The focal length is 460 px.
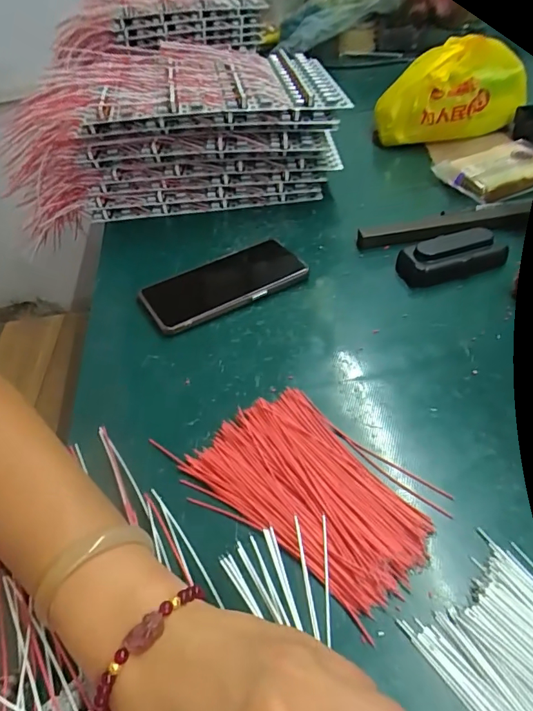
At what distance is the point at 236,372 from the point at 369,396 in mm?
112

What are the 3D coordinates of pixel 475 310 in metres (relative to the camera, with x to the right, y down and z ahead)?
(0.194, -0.042, 0.429)

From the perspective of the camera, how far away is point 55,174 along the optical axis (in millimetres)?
581

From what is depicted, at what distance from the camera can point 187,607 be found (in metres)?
0.217

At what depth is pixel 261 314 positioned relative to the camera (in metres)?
0.446

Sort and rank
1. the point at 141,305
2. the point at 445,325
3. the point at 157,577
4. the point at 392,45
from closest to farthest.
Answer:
the point at 157,577, the point at 445,325, the point at 141,305, the point at 392,45

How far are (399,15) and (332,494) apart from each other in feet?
3.057

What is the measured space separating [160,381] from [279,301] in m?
0.145

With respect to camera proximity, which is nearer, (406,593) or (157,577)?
(157,577)

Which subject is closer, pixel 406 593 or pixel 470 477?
pixel 406 593

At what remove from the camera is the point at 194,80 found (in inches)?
21.53

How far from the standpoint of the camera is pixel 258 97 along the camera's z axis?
0.507 m

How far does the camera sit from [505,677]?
22.7cm

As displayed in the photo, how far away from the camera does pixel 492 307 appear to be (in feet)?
1.404

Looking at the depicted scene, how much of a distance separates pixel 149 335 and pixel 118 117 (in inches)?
9.45

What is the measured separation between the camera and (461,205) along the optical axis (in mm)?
553

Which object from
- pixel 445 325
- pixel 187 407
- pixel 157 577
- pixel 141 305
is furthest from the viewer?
pixel 141 305

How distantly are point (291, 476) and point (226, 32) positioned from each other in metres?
0.894

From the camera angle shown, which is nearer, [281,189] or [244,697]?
[244,697]

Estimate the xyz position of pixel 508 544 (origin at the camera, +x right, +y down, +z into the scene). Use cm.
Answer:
(14.7, 11.5, 28.0)

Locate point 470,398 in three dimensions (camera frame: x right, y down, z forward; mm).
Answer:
(159, 33, 360)

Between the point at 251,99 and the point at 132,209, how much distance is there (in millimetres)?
197

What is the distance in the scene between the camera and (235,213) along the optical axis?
589 mm
